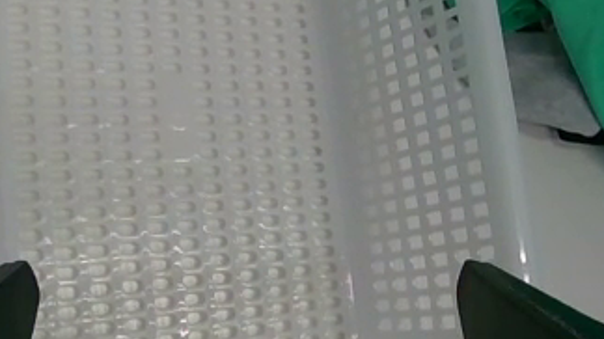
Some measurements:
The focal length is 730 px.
If this photo were rotated 180 degrees, which side would the white basket near x=196, y=62 be on, right or left? -> right
Suppose the robot wants the white basket near x=196, y=62 dead centre in its view. Should it rotate the camera left or right? -> left
